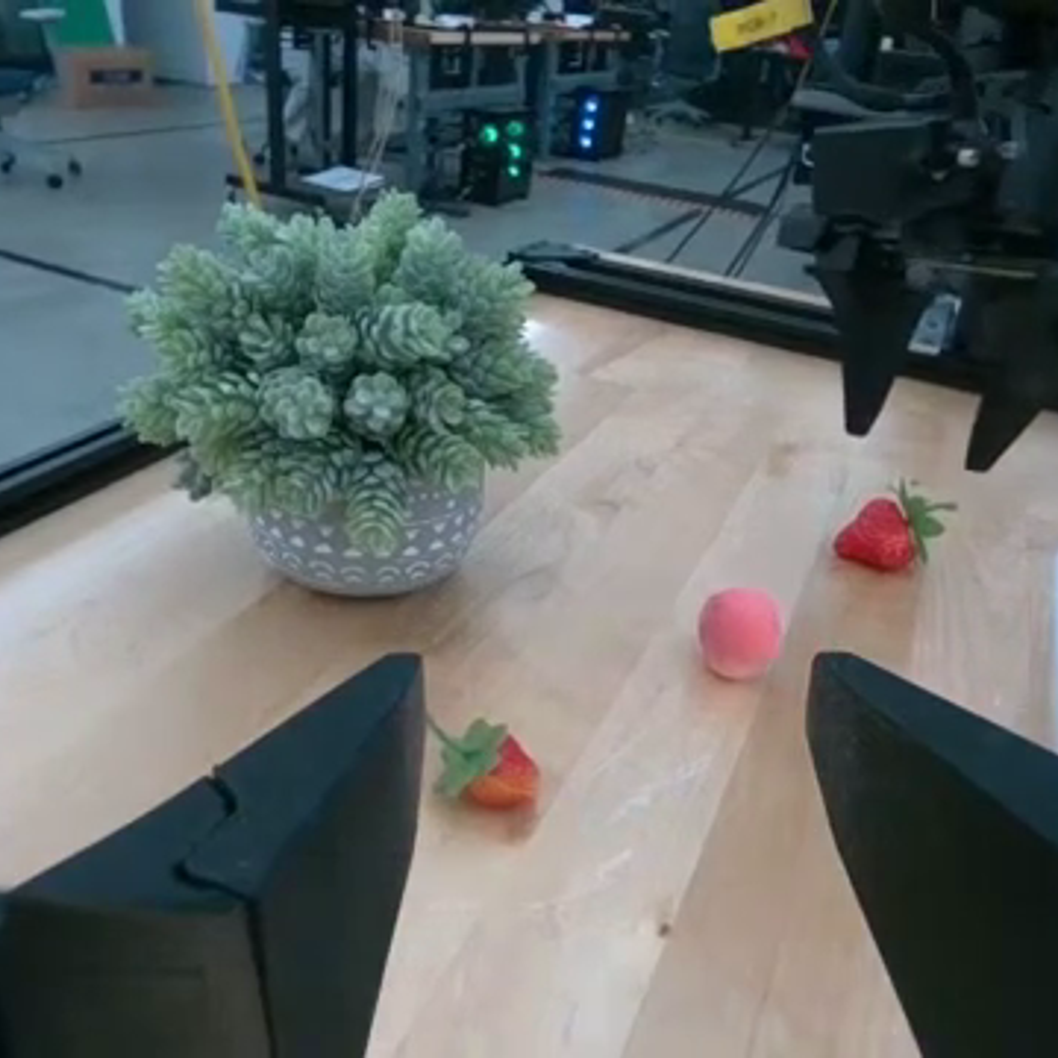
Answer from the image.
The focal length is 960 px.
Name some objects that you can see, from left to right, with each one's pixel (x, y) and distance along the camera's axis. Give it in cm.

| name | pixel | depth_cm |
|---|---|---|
| potted green plant | [354, 392] | 30.1 |
| red strawberry | [486, 768] | 27.7 |
| black computer tower | [498, 151] | 389.7 |
| black computer tower | [592, 124] | 433.1 |
| pink ball | [739, 630] | 34.2 |
| red strawberry | [891, 533] | 42.9 |

